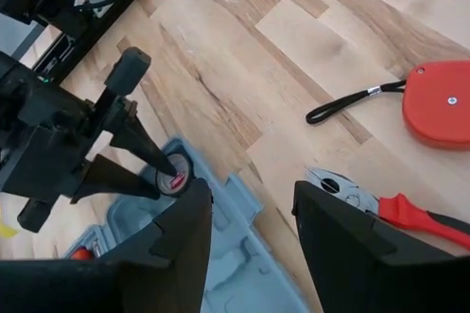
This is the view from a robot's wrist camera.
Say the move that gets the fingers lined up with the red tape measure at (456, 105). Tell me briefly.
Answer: Correction is 13 centimetres to the right and 1 centimetre up.
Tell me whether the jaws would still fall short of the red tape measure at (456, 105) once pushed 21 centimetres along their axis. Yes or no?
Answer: no
